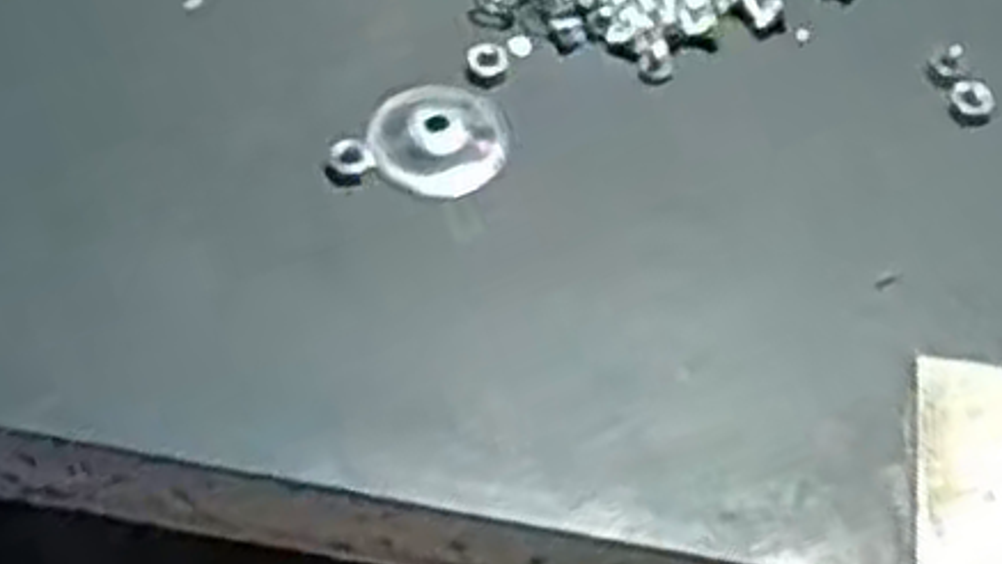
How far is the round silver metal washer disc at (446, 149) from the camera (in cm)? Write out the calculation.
Opposite edges: (364, 138), (509, 138)
Physical size ≈ 3.5 cm
Apparent size = 509 − 364 = 145 px
Focal length ≈ 1600 px
Depth = focal length × physical size ÷ apparent size = 1600 × 3.5 ÷ 145 = 38.6 cm
